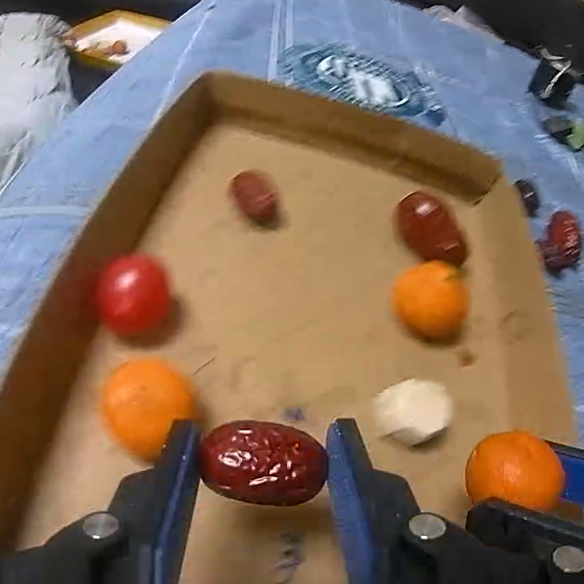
Query: Consider the cardboard tray located at (352, 130). Is the red tomato located at (134, 294) to its right or its left in the image?
A. left B. right
Result: A
Query: To reach the pale chunk, does the wrinkled red date need to go left or right, judging by the image?
A. left B. right
Result: B
Query: Suppose the wrinkled red date doesn't move. Would the pale chunk have to travel farther from the camera or closer to the camera to reach it?
A. closer B. farther
Result: A
Query: The cardboard tray located at (352, 130) doesn't move. Which direction in the frame, up or down, does the pale chunk have to travel to reach it?
A. up B. down
Result: A
Query: Seen from the camera, does the pale chunk have to move closer or farther to get over to the cardboard tray located at (352, 130)?
A. farther B. closer
Result: A
Query: which direction in depth does the wrinkled red date travel to get to the red tomato located at (134, 294): farther from the camera or closer to it?
A. closer B. farther
Result: B
Query: I need the image direction: is the wrinkled red date up or down from the red tomato located at (134, 294) in this shot?
A. down B. up
Result: A
